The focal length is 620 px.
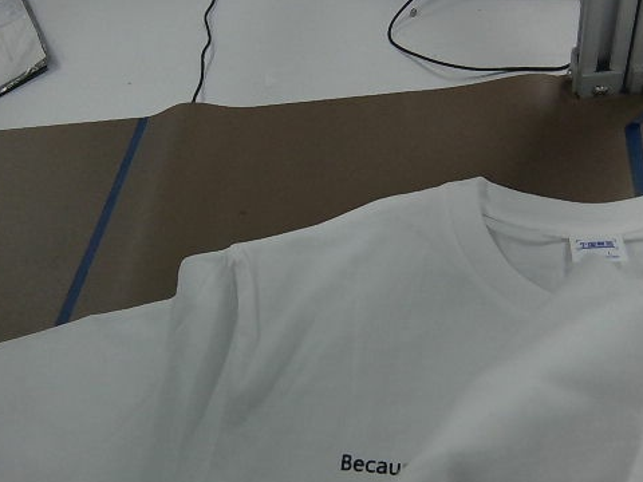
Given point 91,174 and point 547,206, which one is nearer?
point 547,206

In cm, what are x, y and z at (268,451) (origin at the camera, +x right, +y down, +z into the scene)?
(-3.0, 12.1, 35.9)

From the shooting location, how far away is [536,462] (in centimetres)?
21.7

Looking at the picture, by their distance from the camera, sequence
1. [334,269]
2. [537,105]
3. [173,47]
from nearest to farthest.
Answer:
[334,269], [537,105], [173,47]

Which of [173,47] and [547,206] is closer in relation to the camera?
[547,206]

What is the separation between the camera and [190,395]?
39.2 centimetres

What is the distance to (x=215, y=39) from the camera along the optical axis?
0.794m

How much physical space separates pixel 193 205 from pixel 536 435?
1.107ft

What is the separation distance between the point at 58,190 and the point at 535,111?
400 millimetres

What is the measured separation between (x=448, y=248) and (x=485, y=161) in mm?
80

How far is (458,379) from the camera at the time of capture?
35.6 centimetres

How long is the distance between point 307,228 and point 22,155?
1.015 feet

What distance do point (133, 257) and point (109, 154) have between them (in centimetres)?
12.7

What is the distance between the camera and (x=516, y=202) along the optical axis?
415 millimetres

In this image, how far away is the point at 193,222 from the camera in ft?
1.569

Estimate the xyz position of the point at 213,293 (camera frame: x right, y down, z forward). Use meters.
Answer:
(-0.075, 0.037, 0.434)

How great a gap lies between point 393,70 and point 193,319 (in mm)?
388

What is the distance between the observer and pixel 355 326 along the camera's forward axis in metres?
0.392

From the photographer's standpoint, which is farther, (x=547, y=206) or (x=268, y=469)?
(x=547, y=206)

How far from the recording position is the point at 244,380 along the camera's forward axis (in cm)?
38.9

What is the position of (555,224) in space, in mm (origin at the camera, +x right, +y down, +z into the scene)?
(151, -11, 398)

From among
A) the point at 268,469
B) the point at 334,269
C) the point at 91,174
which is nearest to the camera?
the point at 268,469

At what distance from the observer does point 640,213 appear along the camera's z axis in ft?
1.273
